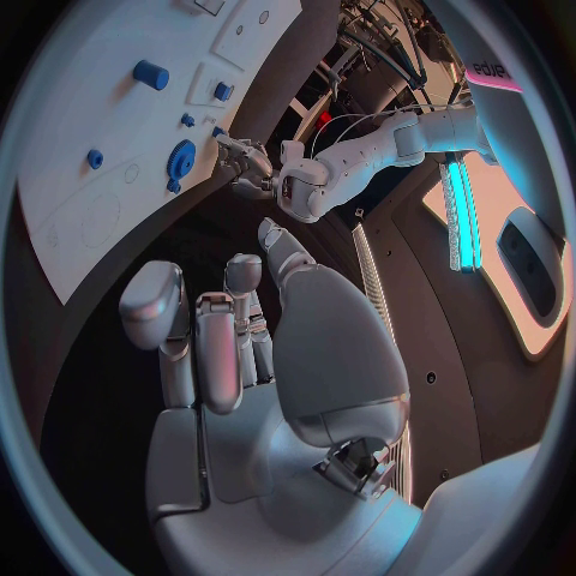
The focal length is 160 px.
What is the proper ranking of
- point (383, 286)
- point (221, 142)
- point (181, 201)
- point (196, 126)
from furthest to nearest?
point (383, 286) > point (181, 201) > point (221, 142) > point (196, 126)

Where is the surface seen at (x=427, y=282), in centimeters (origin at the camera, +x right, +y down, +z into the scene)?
(143.4, -4.3, 123.3)

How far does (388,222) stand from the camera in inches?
85.96

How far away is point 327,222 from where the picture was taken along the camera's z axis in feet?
7.296

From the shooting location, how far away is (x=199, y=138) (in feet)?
0.739

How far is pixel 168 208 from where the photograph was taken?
0.947 feet

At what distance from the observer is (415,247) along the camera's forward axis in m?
1.528

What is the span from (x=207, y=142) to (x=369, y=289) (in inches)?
81.52

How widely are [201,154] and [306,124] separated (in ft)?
4.797

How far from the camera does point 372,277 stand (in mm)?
1934

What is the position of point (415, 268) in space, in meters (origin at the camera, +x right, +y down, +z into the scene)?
(1.453, -0.174, 1.427)

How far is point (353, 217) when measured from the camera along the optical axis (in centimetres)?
286.1

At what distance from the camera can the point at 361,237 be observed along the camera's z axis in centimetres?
258.7

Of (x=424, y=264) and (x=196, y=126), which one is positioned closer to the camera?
(x=196, y=126)

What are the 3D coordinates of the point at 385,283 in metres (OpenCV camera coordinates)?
(1.236, -0.040, 1.732)

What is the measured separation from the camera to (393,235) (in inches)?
77.28

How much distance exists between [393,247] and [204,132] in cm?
232.0

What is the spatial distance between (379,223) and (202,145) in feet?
9.281

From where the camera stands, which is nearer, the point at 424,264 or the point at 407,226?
the point at 424,264

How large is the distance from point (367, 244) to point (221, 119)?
104.07 inches

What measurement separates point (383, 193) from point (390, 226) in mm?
843

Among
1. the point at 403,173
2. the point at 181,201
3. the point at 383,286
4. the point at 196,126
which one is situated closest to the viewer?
the point at 196,126

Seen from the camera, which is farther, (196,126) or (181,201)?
(181,201)
